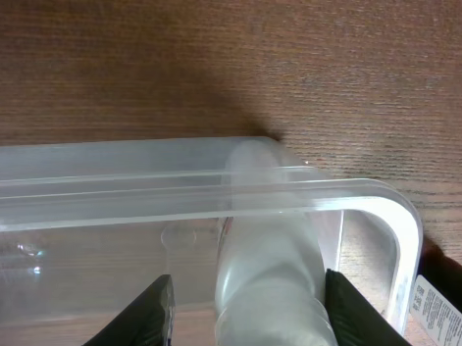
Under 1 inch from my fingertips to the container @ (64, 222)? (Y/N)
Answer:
N
